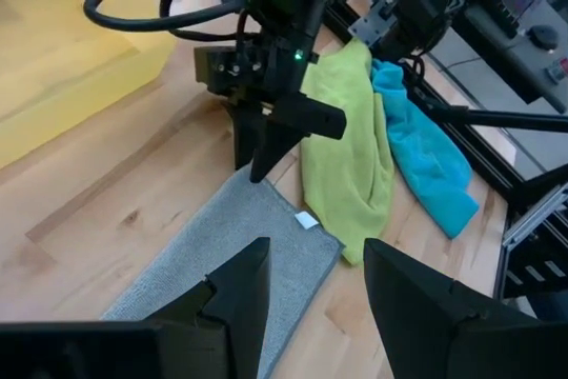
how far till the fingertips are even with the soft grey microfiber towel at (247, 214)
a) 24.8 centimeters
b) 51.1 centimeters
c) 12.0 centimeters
a
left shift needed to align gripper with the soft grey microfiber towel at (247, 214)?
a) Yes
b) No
a
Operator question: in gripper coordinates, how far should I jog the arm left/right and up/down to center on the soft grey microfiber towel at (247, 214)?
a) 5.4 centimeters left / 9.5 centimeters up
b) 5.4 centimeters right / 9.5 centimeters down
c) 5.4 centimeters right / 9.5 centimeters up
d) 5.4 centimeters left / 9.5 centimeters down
d
